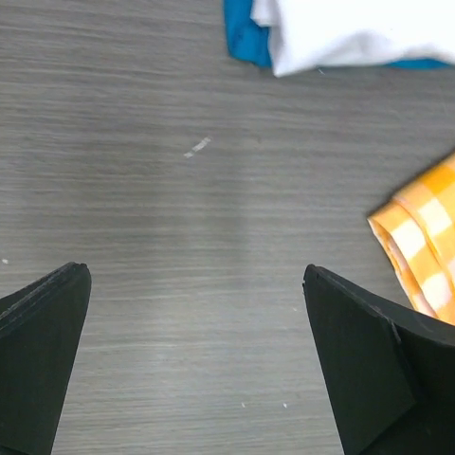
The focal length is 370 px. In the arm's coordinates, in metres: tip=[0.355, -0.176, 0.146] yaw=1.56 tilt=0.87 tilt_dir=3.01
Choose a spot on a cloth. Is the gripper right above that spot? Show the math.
Cloth: at (441, 231)
Going straight down, the gripper lands at: (172, 251)
Offset right in the picture ≈ 0.201 m
Offset up in the picture ≈ 0.015 m
Picture right, in the arm's axes = (cos(yaw), sin(yaw)) = (cos(1.56), sin(1.56)) = (0.011, 1.000)
Picture up, in the arm's axes = (-sin(yaw), cos(yaw)) = (-1.000, 0.011)
Move = offset right · picture right + offset up · picture up = 0.201 · (0.011, 1.000) + 0.015 · (-1.000, 0.011) = (-0.013, 0.201) m
New position = tip + move = (0.355, -0.176) + (-0.013, 0.201) = (0.342, 0.025) m
Length of the move = √((-0.013)² + 0.201²) = 0.201 m
Lined up (within 0.02 m)? 0.201 ≥ 0.02, so no
